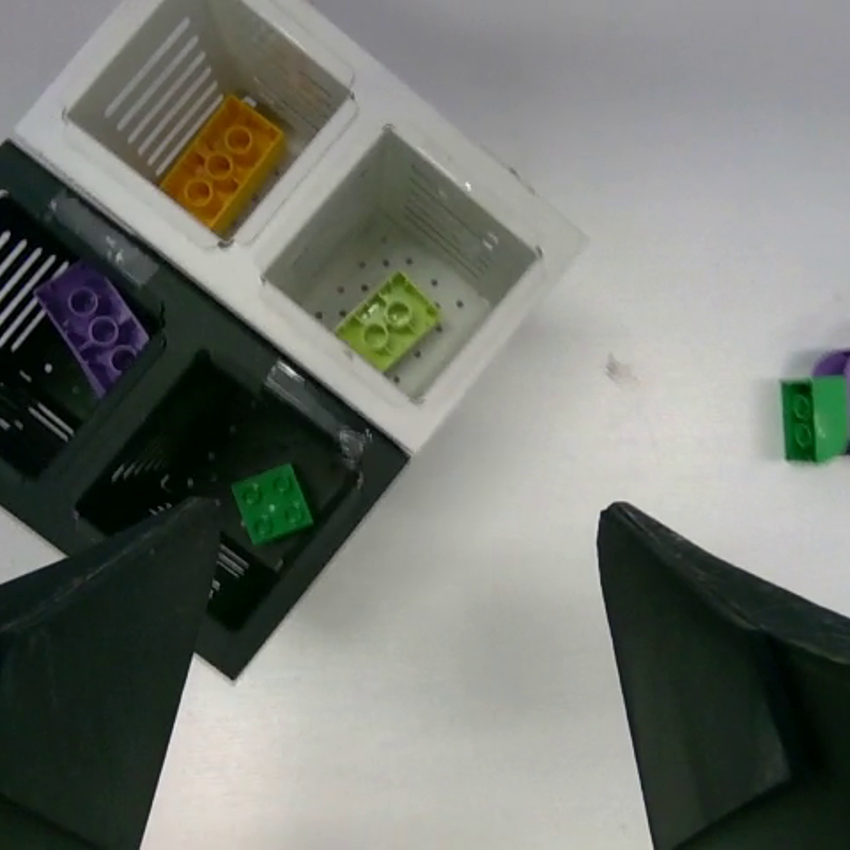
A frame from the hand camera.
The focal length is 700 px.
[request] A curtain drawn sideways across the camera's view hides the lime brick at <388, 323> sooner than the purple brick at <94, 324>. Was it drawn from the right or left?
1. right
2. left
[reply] 1
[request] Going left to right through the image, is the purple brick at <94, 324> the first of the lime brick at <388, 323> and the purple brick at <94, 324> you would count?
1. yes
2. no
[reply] 1
